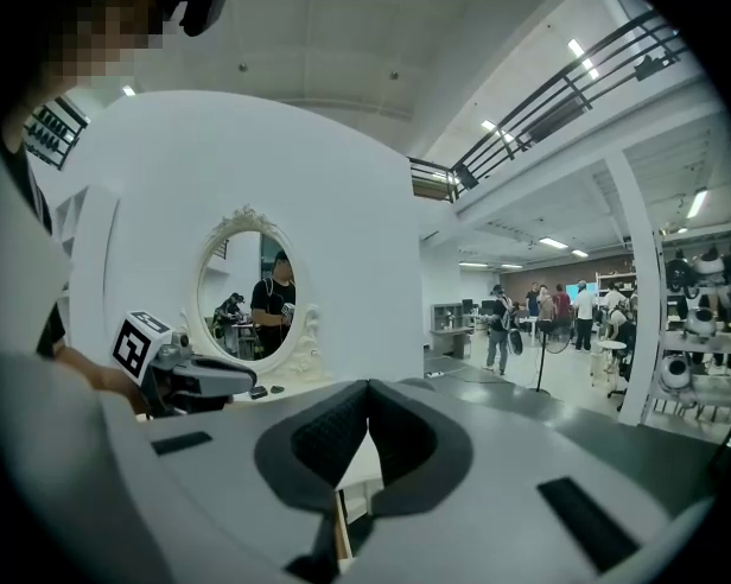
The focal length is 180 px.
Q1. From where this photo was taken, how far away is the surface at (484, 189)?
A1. 2110 millimetres

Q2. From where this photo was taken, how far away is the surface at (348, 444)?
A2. 74 millimetres

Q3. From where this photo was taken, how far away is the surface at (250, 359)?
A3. 692 millimetres

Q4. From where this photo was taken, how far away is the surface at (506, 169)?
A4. 1689 millimetres

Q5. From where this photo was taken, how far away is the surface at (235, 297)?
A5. 697 millimetres

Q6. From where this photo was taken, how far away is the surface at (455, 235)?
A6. 3510 millimetres

